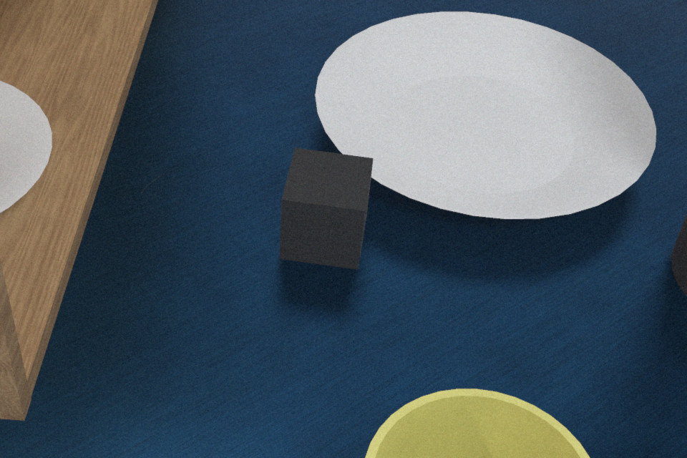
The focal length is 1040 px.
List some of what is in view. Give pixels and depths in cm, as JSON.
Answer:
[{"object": "plate", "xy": [486, 114], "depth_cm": 62.7}]

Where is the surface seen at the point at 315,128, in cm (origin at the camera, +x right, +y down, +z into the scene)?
(-1.6, -5.9, 61.2)

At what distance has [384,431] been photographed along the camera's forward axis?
1.124ft

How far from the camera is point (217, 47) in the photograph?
0.67 meters

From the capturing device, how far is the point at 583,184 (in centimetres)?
57.3

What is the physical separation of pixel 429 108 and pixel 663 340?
20.2cm

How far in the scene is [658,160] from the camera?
613 mm

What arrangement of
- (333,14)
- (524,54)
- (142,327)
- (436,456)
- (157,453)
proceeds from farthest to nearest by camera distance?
(333,14), (524,54), (142,327), (157,453), (436,456)

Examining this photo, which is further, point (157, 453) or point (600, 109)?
point (600, 109)

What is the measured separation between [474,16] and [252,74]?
5.80 inches

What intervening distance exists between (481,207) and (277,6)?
24.2 centimetres

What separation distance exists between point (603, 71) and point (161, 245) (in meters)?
0.29

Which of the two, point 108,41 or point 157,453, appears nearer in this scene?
point 157,453

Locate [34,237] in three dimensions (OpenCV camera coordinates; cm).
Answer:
(-15.3, 0.4, 51.5)

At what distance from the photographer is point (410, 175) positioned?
57.4 cm

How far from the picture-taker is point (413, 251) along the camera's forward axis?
0.54m

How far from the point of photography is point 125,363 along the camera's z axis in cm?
47.7

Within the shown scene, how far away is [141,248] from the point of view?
53.1 centimetres
